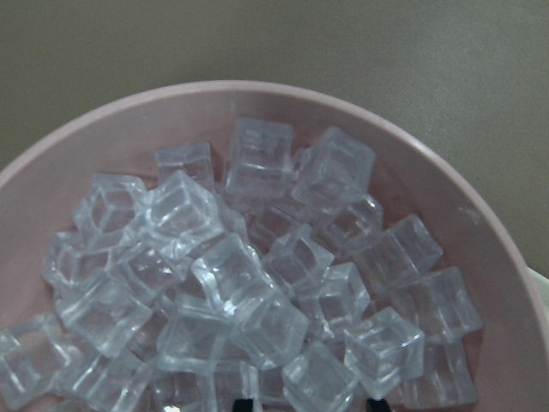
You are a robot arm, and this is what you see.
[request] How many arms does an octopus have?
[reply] An octopus has eight arms.
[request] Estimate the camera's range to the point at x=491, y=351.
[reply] I'd estimate 14.3 centimetres.
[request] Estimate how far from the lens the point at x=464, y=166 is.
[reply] Somewhere near 23.3 centimetres.
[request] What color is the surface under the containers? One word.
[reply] Grey
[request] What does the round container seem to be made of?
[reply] It seems to be made of plastic.
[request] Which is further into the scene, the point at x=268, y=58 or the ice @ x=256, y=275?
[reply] The point at x=268, y=58 is further away.
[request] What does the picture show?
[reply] A round pink container full of clear cubes sits on a plain surface, with the edge of a pale green item beside it.
